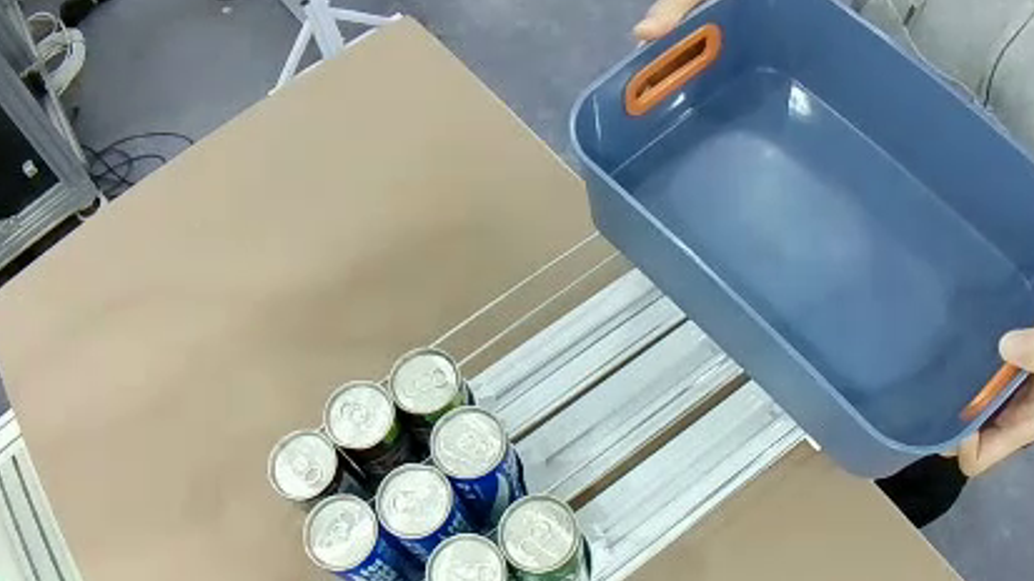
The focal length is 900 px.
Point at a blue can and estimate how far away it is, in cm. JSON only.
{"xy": [471, 452], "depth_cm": 59.3}
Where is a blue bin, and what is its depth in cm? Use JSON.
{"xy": [844, 221], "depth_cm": 57.4}
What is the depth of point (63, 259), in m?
0.861
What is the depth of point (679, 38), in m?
0.542
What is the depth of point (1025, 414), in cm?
46.9
